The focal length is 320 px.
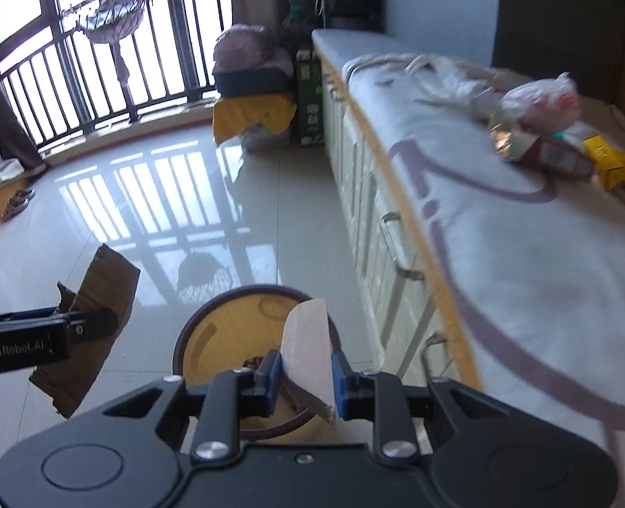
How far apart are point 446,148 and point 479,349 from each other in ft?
0.512

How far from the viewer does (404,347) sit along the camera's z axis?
377 millimetres

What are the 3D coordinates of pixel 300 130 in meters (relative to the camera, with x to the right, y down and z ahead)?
(-0.050, -0.546, 1.336)

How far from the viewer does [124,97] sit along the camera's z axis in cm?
159.9

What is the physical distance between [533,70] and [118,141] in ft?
7.122

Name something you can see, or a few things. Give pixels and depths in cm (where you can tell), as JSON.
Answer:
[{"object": "round yellow trash bin", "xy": [233, 329], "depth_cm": 54.1}, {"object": "yellow box", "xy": [614, 161]}, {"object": "clear plastic bag", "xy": [541, 97]}, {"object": "red-brown packet", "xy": [554, 153], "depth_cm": 18.4}, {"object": "thin pale cardboard scrap", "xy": [308, 350], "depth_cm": 12.6}]

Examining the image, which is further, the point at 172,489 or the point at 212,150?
the point at 212,150

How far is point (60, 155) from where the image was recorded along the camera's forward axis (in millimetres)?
1700

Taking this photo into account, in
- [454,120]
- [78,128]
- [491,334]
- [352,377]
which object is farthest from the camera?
[78,128]

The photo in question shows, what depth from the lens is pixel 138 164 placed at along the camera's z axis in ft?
4.827

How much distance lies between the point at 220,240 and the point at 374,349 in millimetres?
627

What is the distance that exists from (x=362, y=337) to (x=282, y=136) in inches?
38.01

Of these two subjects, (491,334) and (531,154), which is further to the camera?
(531,154)

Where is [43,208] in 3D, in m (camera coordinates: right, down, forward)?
(-1.528, -0.302, 1.337)

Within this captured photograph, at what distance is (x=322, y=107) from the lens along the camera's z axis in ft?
4.070

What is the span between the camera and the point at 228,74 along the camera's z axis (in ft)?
3.628

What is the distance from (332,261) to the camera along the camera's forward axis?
0.898m

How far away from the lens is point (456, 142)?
0.741 feet
